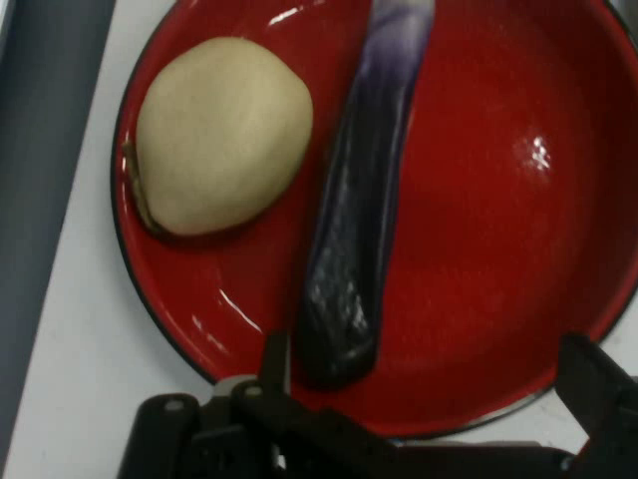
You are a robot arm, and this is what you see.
farther target (the red plate, the pale yellow potato) = red plate
spatial distance the red plate seen at [498, 200] to the dark purple eggplant seen at [359, 230] (centimetres) = 7.6
the pale yellow potato width (centimetres) = 7.2
